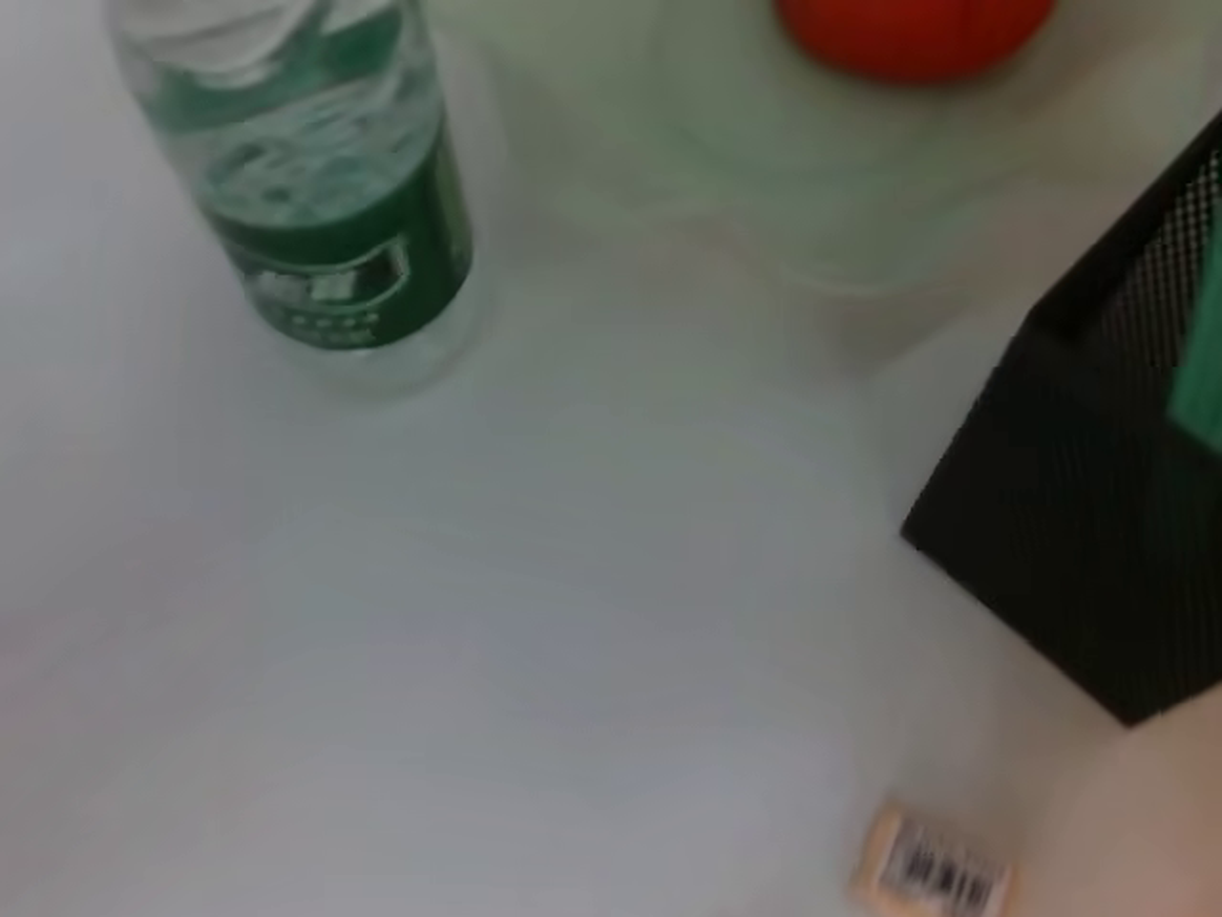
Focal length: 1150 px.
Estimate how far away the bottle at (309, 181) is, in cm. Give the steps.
Physical span ≈ 5.6 cm
Endpoints: (196, 206), (454, 150)
Span in the image = sqrt((454 - 196)^2 + (206 - 150)^2) = 264 px
Depth = focal length * physical span / span in the image = 1150 * 5.6 / 264 = 24.4 cm
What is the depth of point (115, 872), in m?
0.265
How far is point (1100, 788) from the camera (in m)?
0.271
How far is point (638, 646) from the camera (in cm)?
28.5
